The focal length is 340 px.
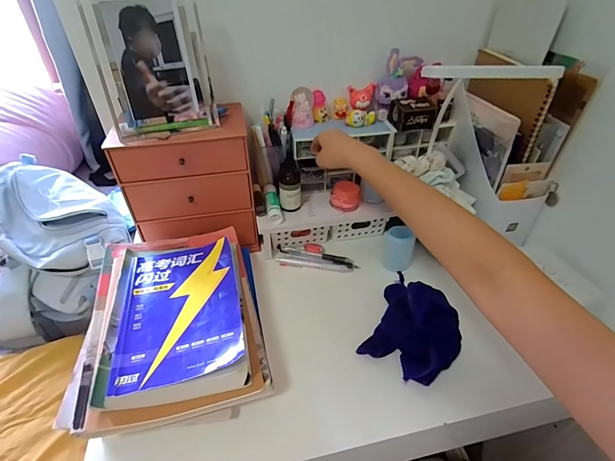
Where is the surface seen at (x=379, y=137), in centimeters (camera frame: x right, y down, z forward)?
(13.4, -17.4, 64.0)

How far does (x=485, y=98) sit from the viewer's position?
601 mm

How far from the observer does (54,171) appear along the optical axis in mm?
749

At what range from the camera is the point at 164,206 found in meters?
0.553

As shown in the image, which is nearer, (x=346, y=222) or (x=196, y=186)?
(x=196, y=186)

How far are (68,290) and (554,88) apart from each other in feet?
3.063

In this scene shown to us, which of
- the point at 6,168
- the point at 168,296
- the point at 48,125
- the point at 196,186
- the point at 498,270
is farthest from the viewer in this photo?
the point at 48,125

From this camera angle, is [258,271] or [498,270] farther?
[258,271]

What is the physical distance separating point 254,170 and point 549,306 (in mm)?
508

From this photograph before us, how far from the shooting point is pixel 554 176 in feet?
1.868

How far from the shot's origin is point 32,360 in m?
0.691

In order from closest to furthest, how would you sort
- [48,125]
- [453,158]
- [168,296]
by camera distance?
[168,296], [453,158], [48,125]

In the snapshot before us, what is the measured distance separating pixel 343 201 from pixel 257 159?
18.1 cm

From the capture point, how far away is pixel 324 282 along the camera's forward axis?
59.6 centimetres

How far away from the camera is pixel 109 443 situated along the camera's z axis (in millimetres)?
380

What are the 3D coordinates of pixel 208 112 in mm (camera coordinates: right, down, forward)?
(-154, -183, 517)

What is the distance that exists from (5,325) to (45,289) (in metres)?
0.113

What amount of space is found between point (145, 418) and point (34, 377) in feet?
1.688

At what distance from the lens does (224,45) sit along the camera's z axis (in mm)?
552

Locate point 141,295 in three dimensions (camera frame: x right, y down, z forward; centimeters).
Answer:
(-22.0, 8.5, 43.2)

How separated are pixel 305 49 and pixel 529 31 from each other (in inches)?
14.94

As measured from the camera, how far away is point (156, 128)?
1.642ft
